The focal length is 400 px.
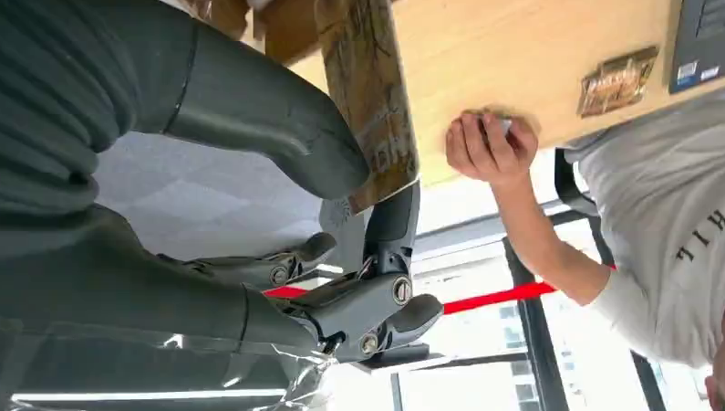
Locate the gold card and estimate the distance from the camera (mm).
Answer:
(616, 80), 433 mm

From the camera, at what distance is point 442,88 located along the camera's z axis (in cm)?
42.1

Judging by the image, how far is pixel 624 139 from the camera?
27.70 inches

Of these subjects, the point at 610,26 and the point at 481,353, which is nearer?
the point at 610,26

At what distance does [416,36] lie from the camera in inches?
13.47

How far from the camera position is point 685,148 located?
24.77 inches

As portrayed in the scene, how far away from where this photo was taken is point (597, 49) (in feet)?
1.274

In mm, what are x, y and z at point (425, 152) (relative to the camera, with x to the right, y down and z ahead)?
(91, -77, 564)

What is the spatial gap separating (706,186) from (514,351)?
10.716 feet

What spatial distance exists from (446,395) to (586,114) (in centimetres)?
381.5

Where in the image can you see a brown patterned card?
(367, 82)

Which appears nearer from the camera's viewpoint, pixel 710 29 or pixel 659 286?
pixel 710 29

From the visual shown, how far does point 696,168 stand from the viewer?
2.028ft

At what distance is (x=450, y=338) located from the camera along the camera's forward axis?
390.5 centimetres

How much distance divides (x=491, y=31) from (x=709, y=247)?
0.519 meters

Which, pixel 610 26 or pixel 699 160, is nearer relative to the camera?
pixel 610 26

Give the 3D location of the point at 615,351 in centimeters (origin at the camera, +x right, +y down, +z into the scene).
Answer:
(194.7, 112.1, 296.7)

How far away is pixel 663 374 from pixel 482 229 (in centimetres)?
171.4

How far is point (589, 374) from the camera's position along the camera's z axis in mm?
3016
